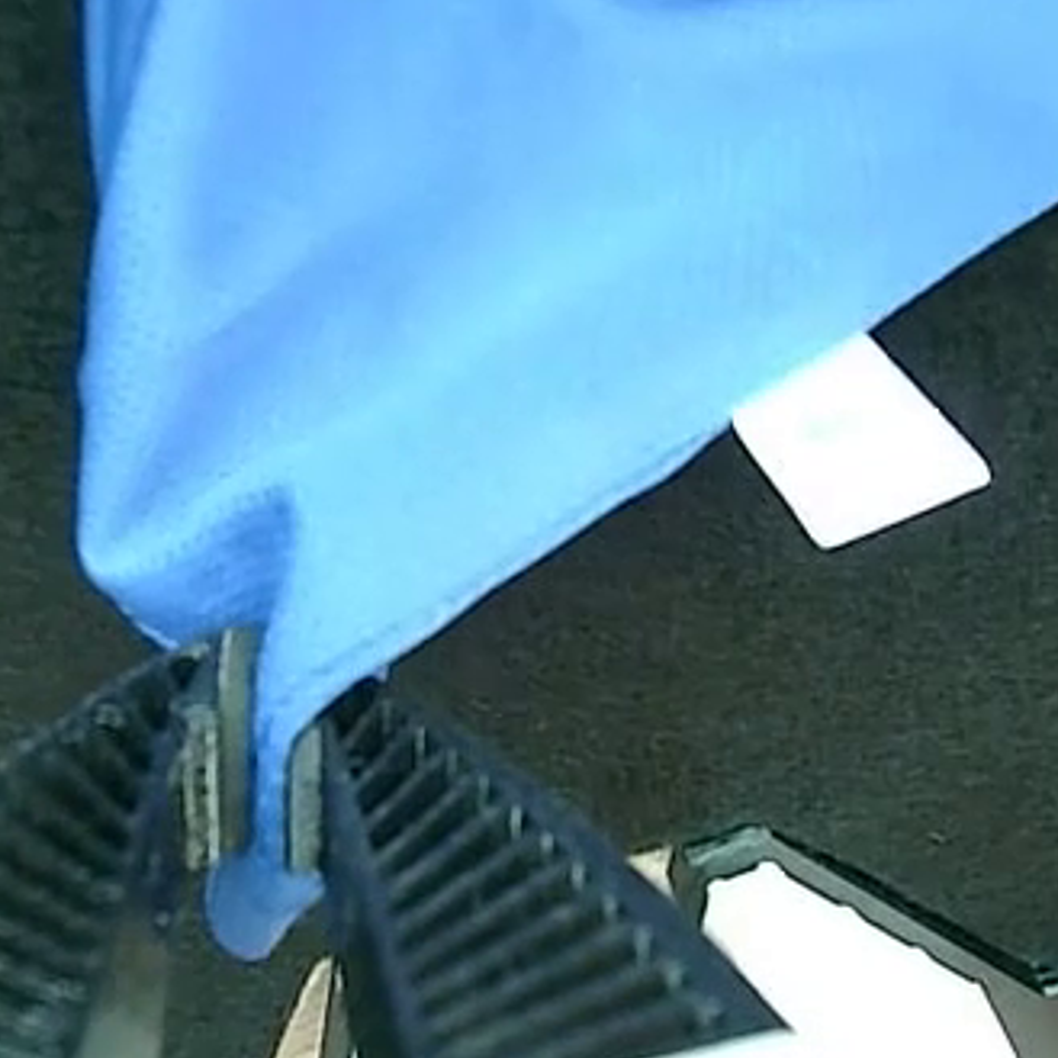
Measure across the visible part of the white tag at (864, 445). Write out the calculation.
Physical size ≈ 2.3 cm
Opposite edges: (787, 502), (930, 398)
Size in pixels = √((930 - 787)² + (502 - 398)²) = 177 px
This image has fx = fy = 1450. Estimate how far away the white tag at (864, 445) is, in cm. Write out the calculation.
Distance from the camera = focal length · physical size / size in pixels = 1450 · 2.3 / 177 = 18.8 cm
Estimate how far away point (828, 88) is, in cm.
14.4
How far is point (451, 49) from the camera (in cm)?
13.9
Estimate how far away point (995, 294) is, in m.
0.183
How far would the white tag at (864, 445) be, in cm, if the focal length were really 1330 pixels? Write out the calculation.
Distance from the camera = focal length · physical size / size in pixels = 1330 · 2.3 / 177 = 17.3 cm
